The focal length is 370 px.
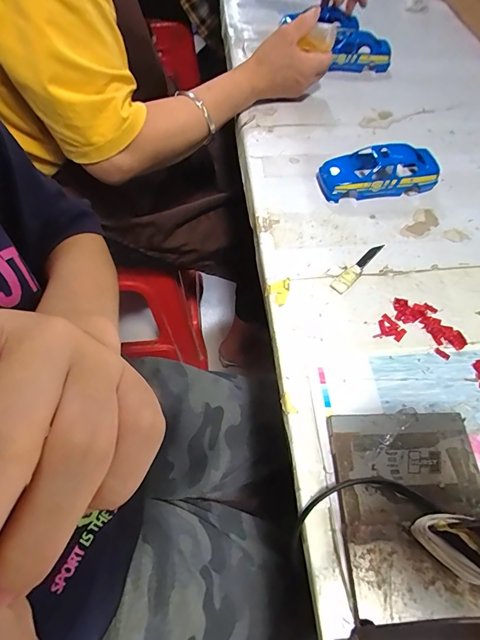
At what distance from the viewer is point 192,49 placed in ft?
3.750

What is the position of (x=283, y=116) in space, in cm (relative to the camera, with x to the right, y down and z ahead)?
(5.8, -27.2, 49.4)

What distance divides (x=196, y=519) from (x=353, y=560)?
0.258 metres

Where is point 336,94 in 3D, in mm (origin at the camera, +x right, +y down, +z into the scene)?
(136, -317, 521)

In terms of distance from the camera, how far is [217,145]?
2.314 feet

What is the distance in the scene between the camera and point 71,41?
13.23 inches

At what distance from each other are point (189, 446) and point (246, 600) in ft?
0.563

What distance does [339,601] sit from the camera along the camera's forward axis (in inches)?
8.94

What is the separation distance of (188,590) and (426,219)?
1.523 ft

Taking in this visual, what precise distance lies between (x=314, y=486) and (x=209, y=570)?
22.9 centimetres

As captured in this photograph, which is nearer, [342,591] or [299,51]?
[342,591]

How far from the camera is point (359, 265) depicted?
0.363m

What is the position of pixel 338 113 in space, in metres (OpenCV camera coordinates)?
(0.133, -0.280, 0.502)

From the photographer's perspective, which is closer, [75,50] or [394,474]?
[394,474]

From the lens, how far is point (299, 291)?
0.350m

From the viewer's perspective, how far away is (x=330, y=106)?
1.669 ft

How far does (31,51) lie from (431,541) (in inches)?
18.99

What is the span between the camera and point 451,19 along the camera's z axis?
57.7 centimetres

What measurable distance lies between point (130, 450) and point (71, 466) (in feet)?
0.053

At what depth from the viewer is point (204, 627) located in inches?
14.77

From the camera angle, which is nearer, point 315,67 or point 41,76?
point 41,76

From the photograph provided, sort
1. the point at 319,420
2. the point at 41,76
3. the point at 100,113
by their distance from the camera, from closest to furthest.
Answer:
1. the point at 319,420
2. the point at 41,76
3. the point at 100,113

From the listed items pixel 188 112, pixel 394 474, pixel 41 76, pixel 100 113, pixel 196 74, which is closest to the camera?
pixel 394 474
